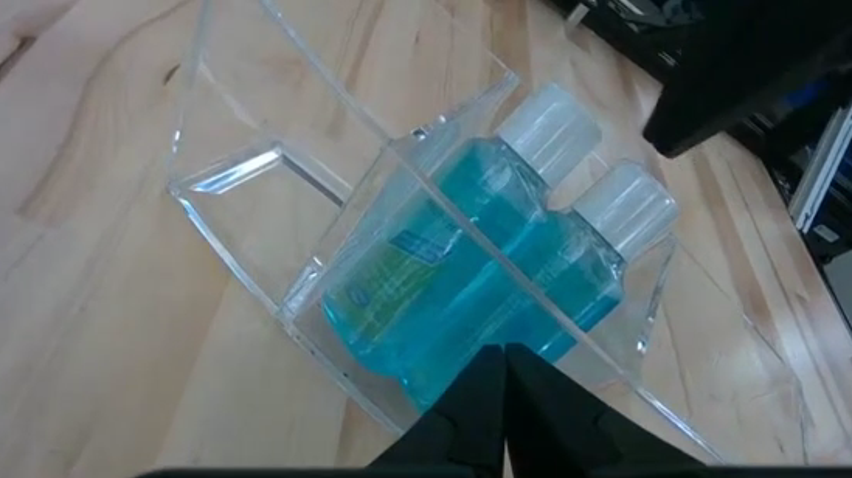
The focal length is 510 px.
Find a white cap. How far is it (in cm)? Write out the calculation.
Pixel: (548, 131)
Opposite edges: (522, 103), (580, 161)
Span in the image = √((580 − 522)² + (161 − 103)²) = 82 px
True span ≈ 2.2 cm
Depth = focal length × true span ÷ span in the image = 510 × 2.2 ÷ 82 = 13.7 cm
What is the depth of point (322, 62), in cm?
23.1
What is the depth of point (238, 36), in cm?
21.1
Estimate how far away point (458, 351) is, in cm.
13.5
